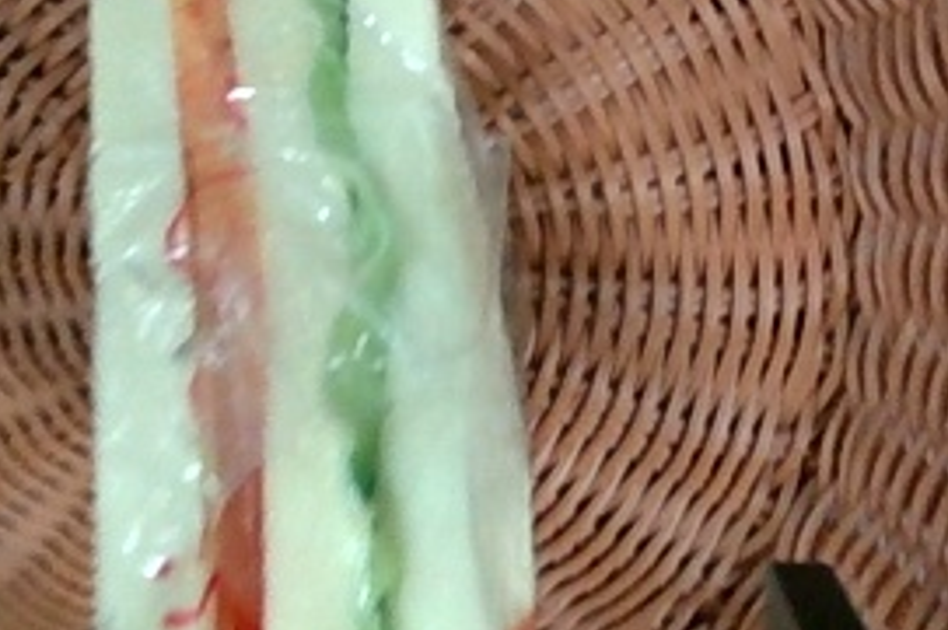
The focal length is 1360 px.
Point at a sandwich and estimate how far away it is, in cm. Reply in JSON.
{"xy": [309, 330], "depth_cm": 16.2}
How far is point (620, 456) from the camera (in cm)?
25.7
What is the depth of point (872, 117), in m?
0.238
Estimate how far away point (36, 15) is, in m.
0.246
